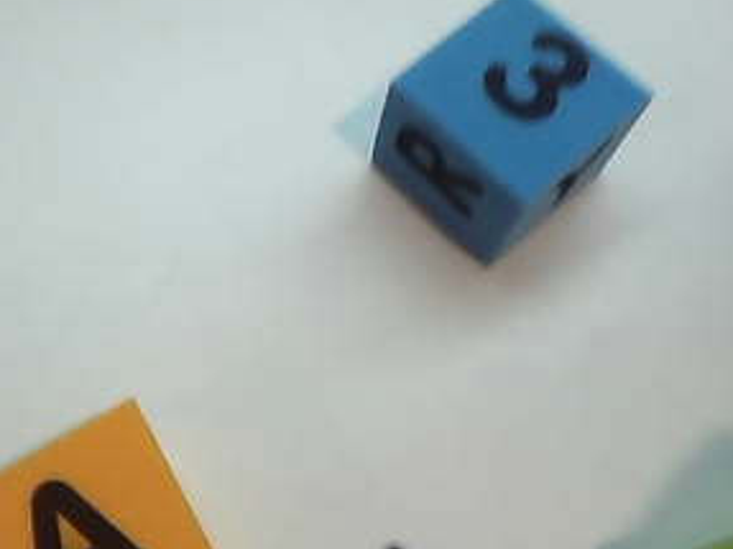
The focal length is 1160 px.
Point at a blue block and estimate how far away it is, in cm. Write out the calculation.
Position in the image: (514, 111)
Edges: (422, 206), (581, 37)
Apparent size = sqrt((581 - 422)^2 + (206 - 37)^2) = 232 px
Real size: about 6.7 cm
Depth = focal length * real size / apparent size = 1160 * 6.7 / 232 = 33.5 cm
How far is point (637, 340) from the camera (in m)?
0.334
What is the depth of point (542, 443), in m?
0.321
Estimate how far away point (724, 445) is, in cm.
32.0
